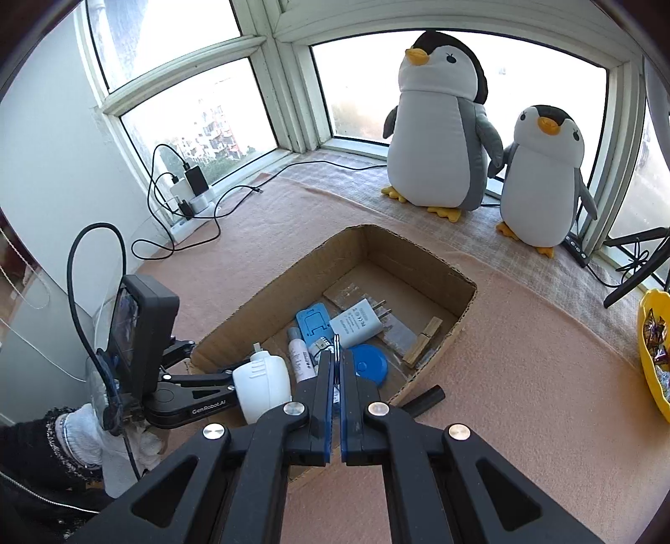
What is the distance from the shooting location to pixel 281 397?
206 millimetres

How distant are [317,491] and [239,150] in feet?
2.412

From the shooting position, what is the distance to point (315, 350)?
0.851ft

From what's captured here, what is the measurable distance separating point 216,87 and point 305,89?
0.753ft

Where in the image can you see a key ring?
(336, 340)

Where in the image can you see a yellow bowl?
(647, 360)

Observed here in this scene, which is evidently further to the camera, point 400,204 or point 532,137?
point 400,204

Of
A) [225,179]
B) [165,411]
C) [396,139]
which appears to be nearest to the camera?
[165,411]

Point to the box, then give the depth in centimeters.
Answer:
[419,251], 26.2 centimeters

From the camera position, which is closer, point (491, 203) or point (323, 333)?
point (323, 333)

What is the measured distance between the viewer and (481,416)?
0.200m

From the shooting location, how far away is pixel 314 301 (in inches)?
12.63

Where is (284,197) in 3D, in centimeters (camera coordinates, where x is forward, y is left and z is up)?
(50.9, 10.8, 19.5)

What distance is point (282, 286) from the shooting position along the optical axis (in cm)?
28.1

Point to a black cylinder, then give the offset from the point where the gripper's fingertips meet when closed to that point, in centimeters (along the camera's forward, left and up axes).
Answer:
(425, 400), offset (8.4, -8.1, -6.4)

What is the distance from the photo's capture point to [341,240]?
30.6 cm

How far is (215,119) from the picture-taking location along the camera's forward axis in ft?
1.613

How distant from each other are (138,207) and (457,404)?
25.65 inches

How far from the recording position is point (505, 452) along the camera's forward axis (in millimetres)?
171

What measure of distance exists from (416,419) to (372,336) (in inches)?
3.77

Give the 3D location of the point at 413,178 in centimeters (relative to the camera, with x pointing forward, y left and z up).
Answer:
(37.3, -12.3, 18.0)
